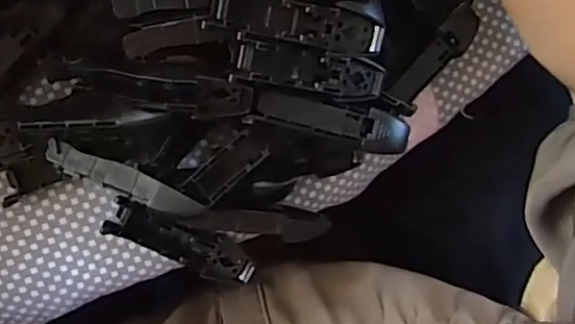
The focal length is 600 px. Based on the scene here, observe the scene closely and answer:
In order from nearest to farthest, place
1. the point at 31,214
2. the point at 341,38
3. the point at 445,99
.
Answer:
the point at 341,38, the point at 31,214, the point at 445,99

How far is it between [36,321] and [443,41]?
22.3 centimetres

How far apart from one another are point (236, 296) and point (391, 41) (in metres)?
0.159

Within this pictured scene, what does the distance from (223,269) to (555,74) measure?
186 mm

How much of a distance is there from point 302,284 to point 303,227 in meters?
0.073

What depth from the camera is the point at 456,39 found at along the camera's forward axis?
27.3 centimetres

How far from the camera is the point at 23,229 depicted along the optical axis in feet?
0.845

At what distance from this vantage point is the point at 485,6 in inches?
11.69

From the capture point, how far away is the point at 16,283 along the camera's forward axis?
0.258 meters

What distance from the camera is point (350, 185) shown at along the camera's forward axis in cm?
29.5

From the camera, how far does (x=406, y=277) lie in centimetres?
31.8

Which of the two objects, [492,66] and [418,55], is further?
[492,66]

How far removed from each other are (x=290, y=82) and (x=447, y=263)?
0.193 meters

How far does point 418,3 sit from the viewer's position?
0.269 m

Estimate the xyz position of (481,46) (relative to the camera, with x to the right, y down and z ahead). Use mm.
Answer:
(94, -56, 299)

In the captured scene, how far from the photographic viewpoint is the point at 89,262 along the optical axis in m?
0.265

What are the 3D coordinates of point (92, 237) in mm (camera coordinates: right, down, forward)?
(-87, 34, 264)

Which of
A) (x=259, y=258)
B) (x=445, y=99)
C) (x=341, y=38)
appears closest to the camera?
(x=341, y=38)

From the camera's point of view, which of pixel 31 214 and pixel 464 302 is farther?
pixel 464 302

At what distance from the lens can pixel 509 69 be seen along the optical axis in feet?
0.991

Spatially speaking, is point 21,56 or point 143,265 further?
point 143,265

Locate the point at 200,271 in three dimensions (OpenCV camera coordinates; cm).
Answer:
(-3.9, 4.9, 26.9)

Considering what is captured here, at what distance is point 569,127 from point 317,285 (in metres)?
0.152
